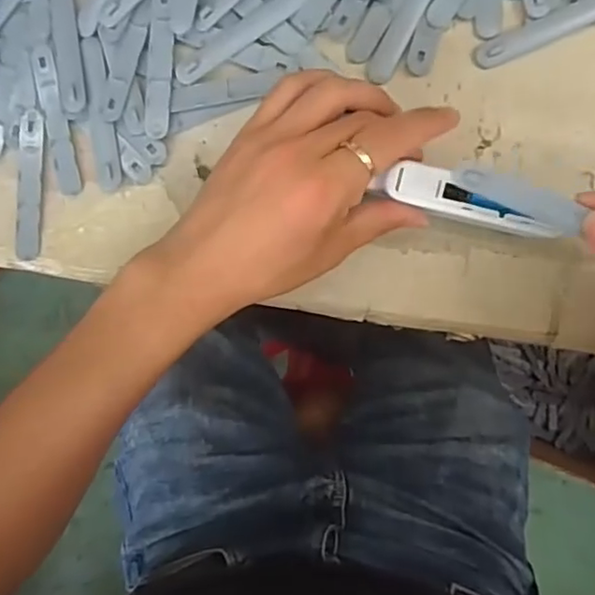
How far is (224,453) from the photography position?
530 millimetres

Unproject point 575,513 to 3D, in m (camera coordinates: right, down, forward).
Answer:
(0.475, 0.370, 1.087)

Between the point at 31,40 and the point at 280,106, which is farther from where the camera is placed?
the point at 31,40

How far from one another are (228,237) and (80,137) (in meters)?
0.143

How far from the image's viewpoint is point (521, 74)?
14.55 inches

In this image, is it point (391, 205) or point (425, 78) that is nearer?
point (391, 205)

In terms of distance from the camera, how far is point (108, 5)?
0.348 m

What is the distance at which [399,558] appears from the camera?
0.492m

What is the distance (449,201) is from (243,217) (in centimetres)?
11.9

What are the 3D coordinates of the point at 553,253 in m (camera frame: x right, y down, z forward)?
(0.154, -0.028, 0.376)

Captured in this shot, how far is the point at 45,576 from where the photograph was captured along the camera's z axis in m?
1.079

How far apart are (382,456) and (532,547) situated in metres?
0.734

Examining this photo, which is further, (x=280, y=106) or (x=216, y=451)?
(x=216, y=451)

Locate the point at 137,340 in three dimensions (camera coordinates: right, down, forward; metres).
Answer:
(-0.083, 0.022, 0.301)

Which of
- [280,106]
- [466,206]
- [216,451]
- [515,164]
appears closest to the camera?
[280,106]

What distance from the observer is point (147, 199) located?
0.372 meters

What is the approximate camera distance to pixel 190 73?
1.167 feet

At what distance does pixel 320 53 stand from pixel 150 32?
0.106m

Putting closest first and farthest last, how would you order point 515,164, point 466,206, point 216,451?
point 466,206
point 515,164
point 216,451

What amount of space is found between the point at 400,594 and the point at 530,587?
0.604 ft

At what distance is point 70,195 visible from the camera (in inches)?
14.52

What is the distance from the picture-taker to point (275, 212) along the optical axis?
0.284 metres

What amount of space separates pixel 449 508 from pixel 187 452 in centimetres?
22.9
